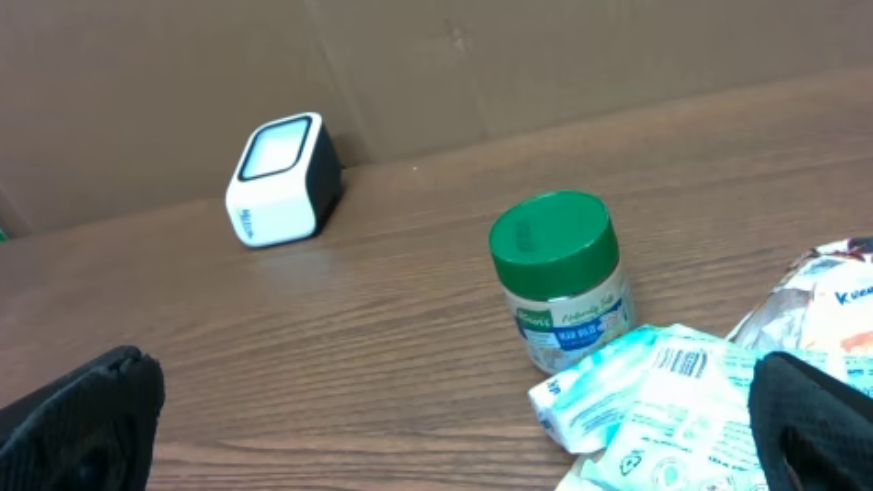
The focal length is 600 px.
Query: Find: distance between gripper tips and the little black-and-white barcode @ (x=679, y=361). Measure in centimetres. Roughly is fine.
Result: Approx. 18 cm
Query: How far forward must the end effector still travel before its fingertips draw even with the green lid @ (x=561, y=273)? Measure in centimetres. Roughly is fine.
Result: Approx. 17 cm
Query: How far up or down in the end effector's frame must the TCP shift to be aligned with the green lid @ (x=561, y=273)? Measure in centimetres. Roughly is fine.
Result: Down: 10 cm
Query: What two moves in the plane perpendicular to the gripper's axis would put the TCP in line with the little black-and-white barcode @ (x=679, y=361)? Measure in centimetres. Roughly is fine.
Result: Right: 9 cm / down: 11 cm
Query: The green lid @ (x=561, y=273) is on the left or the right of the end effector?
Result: Right
